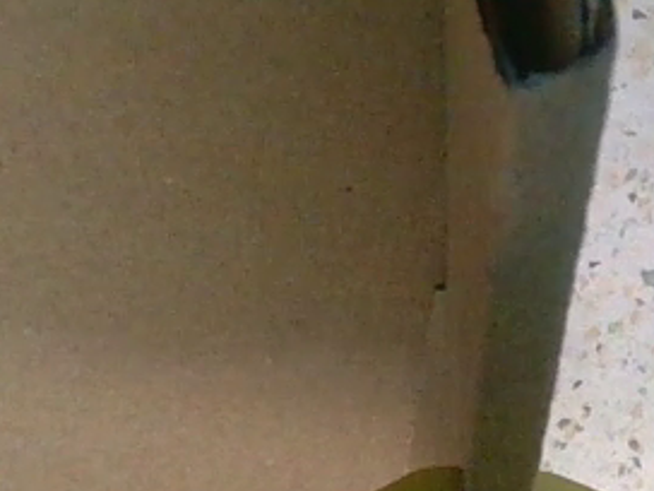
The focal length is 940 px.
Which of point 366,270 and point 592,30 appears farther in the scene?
point 366,270

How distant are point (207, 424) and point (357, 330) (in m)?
0.03

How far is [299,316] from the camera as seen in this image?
5.57 inches

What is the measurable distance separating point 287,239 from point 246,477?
0.04 meters

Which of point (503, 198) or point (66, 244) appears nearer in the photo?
point (503, 198)

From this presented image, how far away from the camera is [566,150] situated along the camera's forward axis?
0.05 metres

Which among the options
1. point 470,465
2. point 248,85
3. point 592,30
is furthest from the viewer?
point 248,85

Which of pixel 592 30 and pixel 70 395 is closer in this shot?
pixel 592 30

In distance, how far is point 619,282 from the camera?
16.8 centimetres

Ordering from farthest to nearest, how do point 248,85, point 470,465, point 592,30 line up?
point 248,85 → point 470,465 → point 592,30

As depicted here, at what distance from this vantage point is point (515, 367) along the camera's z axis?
0.06m

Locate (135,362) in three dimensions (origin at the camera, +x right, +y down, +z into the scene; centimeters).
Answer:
(-2.7, 1.7, 14.4)

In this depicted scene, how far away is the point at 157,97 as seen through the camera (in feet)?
0.42

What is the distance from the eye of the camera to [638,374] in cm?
17.3

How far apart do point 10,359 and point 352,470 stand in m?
0.05

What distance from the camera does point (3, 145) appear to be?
129 mm

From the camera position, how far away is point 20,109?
12.7 cm

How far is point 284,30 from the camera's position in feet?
0.41

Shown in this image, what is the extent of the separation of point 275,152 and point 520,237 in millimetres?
78

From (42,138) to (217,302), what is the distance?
0.107ft

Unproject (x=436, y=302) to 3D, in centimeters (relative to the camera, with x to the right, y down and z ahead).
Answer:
(1.6, 0.8, 13.7)

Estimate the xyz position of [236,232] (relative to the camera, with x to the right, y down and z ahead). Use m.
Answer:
(-0.012, -0.002, 0.135)

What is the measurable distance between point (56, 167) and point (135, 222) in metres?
0.01
